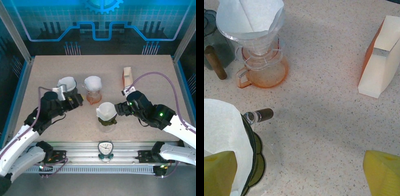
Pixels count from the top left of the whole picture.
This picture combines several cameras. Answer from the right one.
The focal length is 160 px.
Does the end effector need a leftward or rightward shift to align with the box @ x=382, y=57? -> Right
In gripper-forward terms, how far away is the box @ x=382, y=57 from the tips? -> ~13.6 in
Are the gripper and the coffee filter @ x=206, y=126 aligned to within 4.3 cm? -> No
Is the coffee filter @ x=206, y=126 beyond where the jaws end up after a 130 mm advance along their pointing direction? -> No
